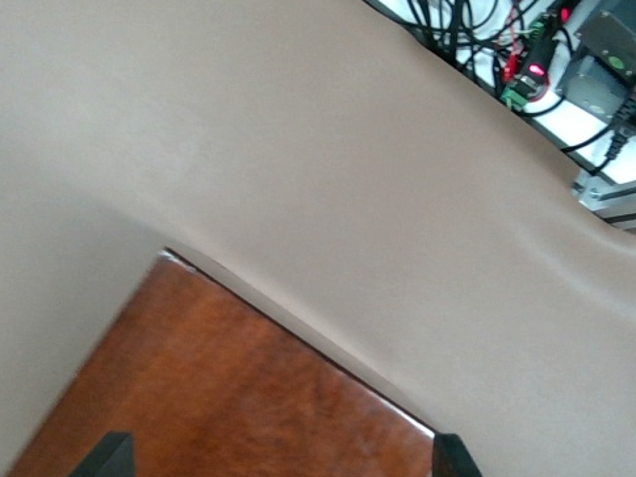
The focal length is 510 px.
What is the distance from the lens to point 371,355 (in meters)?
0.583

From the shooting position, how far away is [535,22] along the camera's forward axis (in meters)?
0.617

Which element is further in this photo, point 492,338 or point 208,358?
point 492,338

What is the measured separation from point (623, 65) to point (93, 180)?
59.0 cm

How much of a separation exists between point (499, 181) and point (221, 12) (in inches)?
14.96

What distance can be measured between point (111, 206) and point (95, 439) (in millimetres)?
293

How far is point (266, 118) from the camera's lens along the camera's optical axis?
594mm

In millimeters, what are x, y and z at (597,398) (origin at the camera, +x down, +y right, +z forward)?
(193, 336, 600)

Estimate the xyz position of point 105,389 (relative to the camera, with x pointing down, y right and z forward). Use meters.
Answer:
(0.108, -0.152, 0.357)

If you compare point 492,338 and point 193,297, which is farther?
point 492,338

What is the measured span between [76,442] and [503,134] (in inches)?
21.37

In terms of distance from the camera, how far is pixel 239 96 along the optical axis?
0.593 meters

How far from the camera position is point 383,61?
0.609 m

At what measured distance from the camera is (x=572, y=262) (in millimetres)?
608

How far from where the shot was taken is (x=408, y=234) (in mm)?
596

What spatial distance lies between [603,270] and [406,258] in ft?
0.794

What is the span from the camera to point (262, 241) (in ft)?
1.913

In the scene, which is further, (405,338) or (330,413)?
(405,338)

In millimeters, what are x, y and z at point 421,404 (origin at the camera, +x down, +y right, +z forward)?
(194, 121, 585)

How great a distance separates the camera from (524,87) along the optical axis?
24.23 inches

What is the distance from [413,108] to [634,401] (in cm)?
44.2
